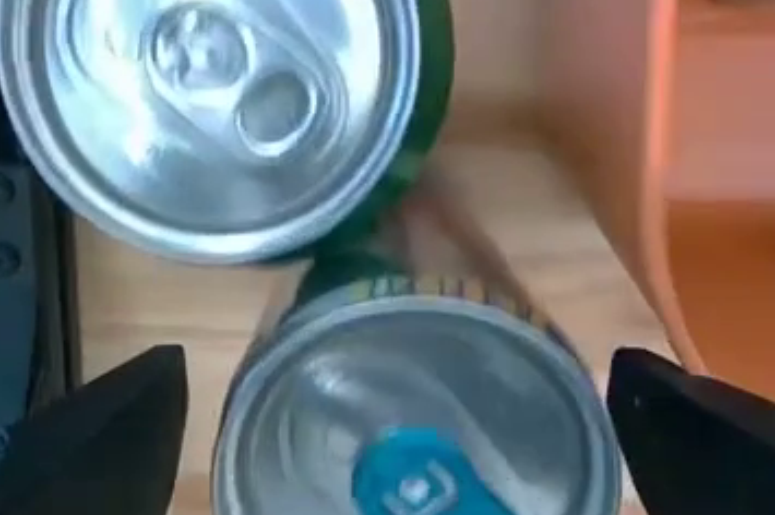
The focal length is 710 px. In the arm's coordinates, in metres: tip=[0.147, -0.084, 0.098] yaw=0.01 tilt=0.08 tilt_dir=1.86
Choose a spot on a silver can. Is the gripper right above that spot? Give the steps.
Silver can: pixel (415, 476)
Going straight down, the gripper lands at: (403, 373)
Offset right in the image ~ 0.001 m
Offset up in the image ~ -0.004 m
Image right, in the arm's axes = (cos(yaw), sin(yaw)) = (cos(0.01), sin(0.01)) = (1.000, 0.010)
Image up, in the arm's axes = (-sin(yaw), cos(yaw)) = (-0.010, 1.000)
Move = offset right * image right + offset up * image up = 0.001 * (1.000, 0.010) + (-0.004) * (-0.010, 1.000) = (0.001, -0.004) m
Goal = tip + move = (0.147, -0.084) + (0.001, -0.004) = (0.148, -0.088) m
Distance to move = sqrt(0.001**2 + (-0.004)**2) = 0.004 m
Lined up (within 0.02 m)? 0.004 < 0.02, so yes
